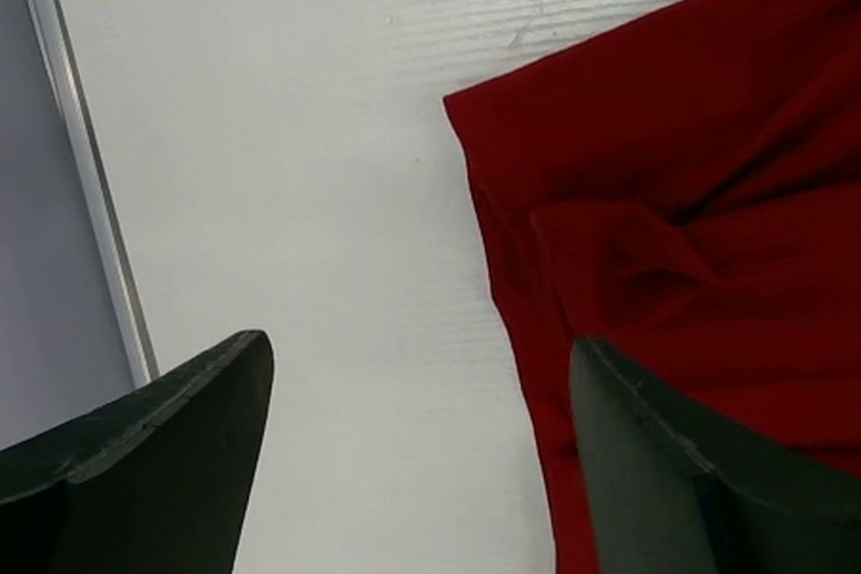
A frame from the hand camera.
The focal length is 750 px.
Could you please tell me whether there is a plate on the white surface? No, there isn't.
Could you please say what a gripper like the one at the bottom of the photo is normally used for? It is normally used for grasping and moving objects.
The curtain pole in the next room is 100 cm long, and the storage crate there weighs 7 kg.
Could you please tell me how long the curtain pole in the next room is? 100 cm
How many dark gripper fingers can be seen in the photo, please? Two
The metal rail at x=56, y=82 — how far ahead of the fingertips along the approach axis? Roughly 7.6 inches.
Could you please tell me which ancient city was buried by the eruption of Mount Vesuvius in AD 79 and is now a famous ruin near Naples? Pompeii
